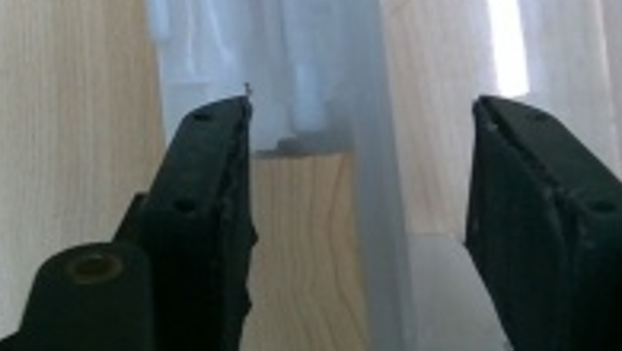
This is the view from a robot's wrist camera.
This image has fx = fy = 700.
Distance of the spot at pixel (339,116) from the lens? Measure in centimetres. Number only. 8.7
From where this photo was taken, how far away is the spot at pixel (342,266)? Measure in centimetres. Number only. 18.5
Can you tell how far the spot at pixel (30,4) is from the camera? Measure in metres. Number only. 0.185
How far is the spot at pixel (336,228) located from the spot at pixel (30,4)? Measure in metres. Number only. 0.103
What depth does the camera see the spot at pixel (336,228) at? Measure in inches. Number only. 7.3
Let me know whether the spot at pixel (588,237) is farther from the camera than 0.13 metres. no
